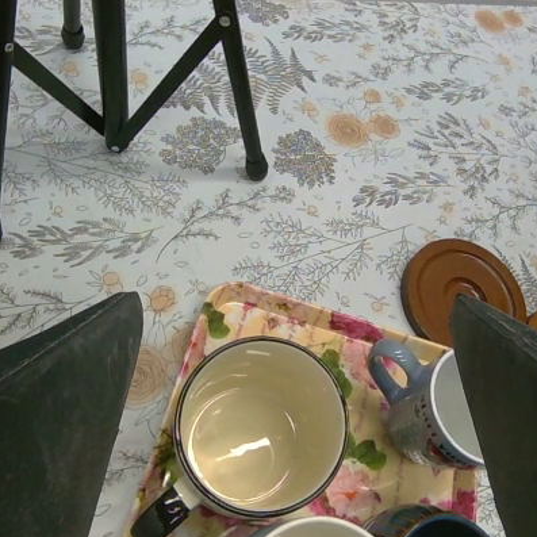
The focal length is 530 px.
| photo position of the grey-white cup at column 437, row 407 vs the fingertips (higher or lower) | lower |
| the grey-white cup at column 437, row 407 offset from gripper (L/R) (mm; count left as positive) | -77 |
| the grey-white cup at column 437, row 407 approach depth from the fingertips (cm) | 3.8 |
